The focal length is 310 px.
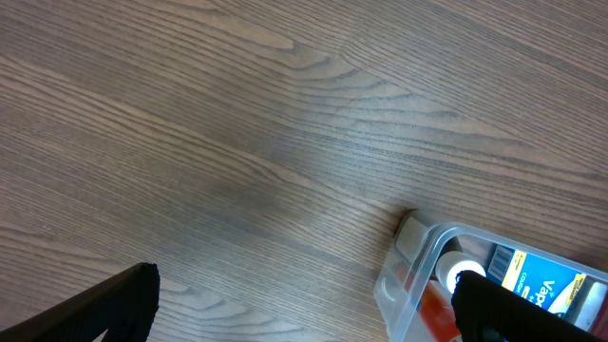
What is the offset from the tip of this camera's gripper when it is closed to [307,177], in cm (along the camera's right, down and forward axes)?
(0.2, -2.9, 23.0)

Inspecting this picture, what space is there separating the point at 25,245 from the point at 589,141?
61.6 cm

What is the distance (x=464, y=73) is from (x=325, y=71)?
145mm

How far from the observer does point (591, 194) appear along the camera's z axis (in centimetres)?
34.2

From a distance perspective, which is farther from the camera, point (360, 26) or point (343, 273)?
point (343, 273)

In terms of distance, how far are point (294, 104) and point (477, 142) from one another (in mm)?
199

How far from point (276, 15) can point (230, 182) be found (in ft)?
0.574

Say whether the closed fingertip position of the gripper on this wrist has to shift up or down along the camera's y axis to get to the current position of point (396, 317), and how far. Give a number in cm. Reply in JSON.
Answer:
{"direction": "down", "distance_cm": 8.8}

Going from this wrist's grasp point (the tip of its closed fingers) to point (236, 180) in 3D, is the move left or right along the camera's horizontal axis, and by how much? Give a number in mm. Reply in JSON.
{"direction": "left", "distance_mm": 72}

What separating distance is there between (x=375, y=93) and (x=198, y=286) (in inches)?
11.01

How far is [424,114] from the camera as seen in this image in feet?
1.059

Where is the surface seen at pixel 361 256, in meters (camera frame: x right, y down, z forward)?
(0.061, 0.093, 0.338)

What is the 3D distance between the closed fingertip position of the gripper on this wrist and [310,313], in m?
0.277

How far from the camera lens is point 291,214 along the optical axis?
329 mm

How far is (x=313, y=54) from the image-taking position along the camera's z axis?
31.1 centimetres

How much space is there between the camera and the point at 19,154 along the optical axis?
0.310m

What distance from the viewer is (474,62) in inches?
12.56

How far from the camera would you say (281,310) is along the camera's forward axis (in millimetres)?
341

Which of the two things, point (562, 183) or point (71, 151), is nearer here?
point (71, 151)

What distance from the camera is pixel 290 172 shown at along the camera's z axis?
324mm

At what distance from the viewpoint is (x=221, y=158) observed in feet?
1.046

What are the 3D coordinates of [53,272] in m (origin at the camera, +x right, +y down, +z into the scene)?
(-0.269, 0.107, 0.325)

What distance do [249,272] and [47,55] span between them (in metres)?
0.297

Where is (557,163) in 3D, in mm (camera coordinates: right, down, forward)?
(276, -9, 336)
